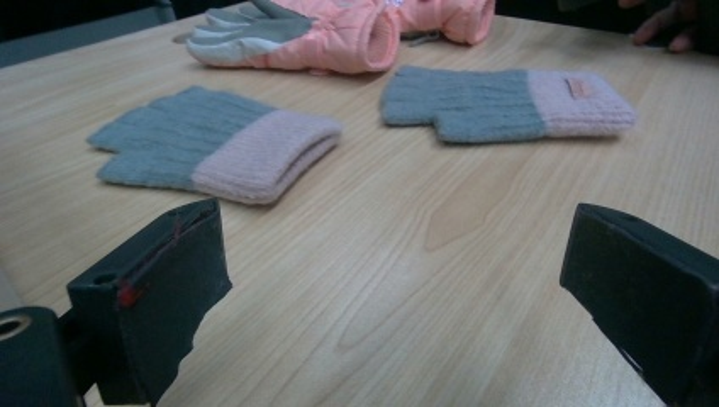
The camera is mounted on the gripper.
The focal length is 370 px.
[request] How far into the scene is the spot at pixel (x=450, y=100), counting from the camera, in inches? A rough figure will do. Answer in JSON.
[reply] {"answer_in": 10}
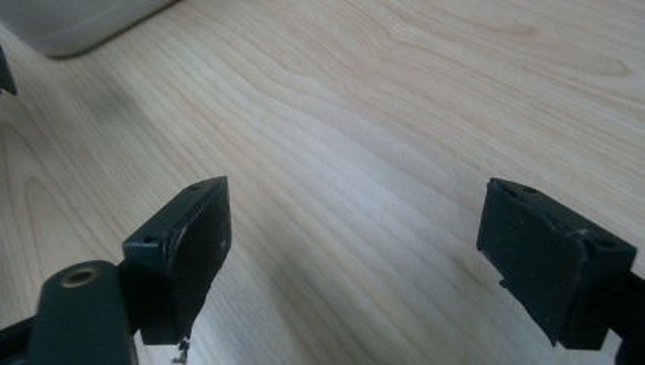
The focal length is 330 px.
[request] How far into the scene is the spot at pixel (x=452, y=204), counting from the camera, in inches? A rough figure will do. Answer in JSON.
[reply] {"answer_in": 5}
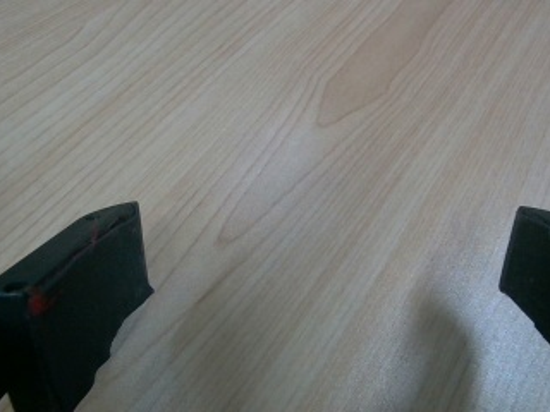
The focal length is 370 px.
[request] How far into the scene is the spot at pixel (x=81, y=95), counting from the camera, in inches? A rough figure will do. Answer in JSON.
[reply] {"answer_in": 6}
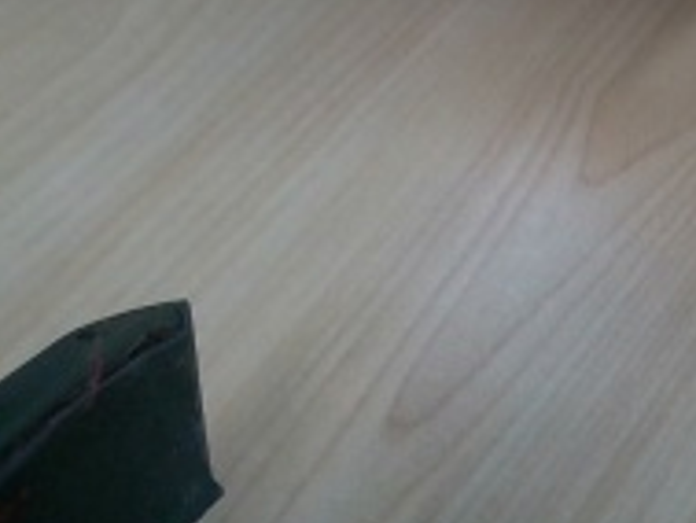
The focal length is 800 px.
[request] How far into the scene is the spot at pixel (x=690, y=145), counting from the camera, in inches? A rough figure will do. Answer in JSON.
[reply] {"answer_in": 6}
